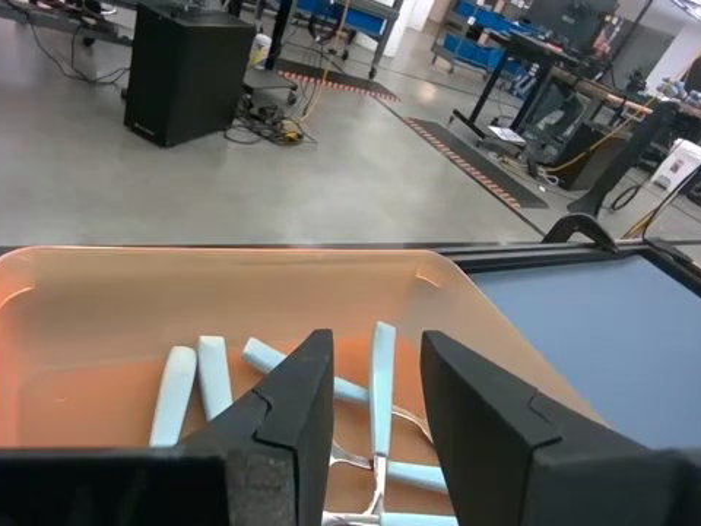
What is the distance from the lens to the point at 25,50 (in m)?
2.577

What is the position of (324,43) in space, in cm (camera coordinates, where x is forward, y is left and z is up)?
(431.9, 23.8, 200.5)

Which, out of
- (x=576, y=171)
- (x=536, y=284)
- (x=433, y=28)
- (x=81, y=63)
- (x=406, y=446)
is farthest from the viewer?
(x=433, y=28)

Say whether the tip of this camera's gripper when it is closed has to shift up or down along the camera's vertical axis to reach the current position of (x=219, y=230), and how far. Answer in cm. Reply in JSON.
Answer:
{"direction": "up", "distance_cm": 15.6}

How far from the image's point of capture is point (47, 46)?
2756 millimetres

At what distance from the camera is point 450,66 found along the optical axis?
18.788 feet

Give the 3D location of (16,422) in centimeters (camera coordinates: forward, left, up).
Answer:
(19.4, 14.2, -6.8)

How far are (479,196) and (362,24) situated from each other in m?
2.481

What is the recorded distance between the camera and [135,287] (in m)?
0.228

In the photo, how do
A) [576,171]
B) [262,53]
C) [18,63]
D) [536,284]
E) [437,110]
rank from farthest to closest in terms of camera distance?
[437,110]
[576,171]
[262,53]
[18,63]
[536,284]

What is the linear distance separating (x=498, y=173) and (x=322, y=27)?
2053mm

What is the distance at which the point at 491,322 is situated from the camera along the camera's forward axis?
28.9 centimetres

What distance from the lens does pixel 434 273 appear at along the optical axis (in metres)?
0.322

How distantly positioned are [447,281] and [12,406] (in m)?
0.247

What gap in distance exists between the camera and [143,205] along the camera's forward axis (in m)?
1.883

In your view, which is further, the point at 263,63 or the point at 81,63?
the point at 263,63

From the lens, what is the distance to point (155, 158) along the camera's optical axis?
86.65 inches

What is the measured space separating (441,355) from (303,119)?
11.440 feet

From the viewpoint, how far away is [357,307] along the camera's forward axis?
1.040ft

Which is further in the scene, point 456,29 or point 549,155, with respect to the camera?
point 456,29

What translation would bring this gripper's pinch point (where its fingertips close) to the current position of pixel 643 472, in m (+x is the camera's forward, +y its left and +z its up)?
(-0.069, -0.018, 0.002)

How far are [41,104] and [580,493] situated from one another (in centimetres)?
273.4

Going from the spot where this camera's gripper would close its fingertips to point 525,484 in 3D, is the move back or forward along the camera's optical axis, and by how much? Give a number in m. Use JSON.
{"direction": "back", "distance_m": 0.049}

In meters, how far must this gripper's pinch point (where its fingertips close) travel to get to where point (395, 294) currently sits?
0.217

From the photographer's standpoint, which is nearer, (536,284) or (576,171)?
(536,284)

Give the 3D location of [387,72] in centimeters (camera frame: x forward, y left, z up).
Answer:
(549.9, -42.5, 220.4)

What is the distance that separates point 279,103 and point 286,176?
1.082 meters
